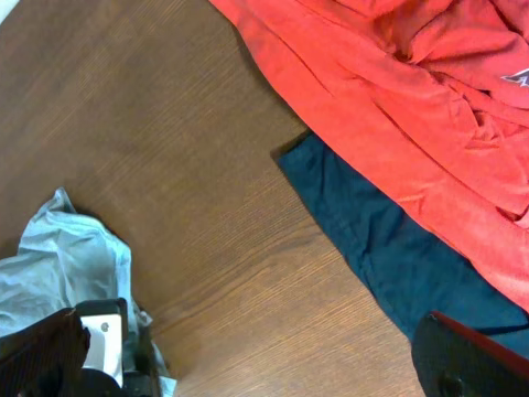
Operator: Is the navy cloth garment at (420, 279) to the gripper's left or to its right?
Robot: right
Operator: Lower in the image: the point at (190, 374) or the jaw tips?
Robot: the point at (190, 374)
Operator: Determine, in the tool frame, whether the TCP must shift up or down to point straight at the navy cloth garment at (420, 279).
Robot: down
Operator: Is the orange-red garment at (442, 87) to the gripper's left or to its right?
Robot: right
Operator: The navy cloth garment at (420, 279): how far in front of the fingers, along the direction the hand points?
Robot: ~188 mm
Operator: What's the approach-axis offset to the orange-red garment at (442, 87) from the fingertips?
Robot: ~213 mm
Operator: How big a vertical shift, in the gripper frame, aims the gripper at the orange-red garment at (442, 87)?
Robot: up by 35 mm
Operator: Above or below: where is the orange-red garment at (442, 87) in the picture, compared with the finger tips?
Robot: above
